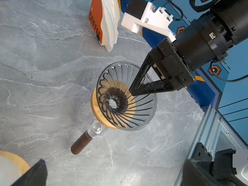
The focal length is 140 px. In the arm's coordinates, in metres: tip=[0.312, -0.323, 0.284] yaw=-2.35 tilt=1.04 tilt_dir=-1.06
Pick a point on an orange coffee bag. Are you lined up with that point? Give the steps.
Orange coffee bag: pixel (104, 14)
Going straight down, the gripper lands at: (62, 171)
Gap right in the picture ≈ 0.046 m
Gap up in the picture ≈ 0.389 m
Picture right, in the arm's axes = (cos(yaw), sin(yaw)) = (cos(-2.35), sin(-2.35)) = (-0.703, -0.711)
Picture up, in the arm's axes = (-sin(yaw), cos(yaw)) = (0.711, -0.703)
Move = gap right * picture right + gap up * picture up = 0.046 * (-0.703, -0.711) + 0.389 * (0.711, -0.703) = (0.244, -0.306) m
Target = tip + move = (0.312, -0.323) + (0.244, -0.306) = (0.556, -0.629) m
Distance to move = sqrt(0.244^2 + (-0.306)^2) = 0.391 m
Lined up (within 0.02 m)? 0.391 >= 0.02, so no
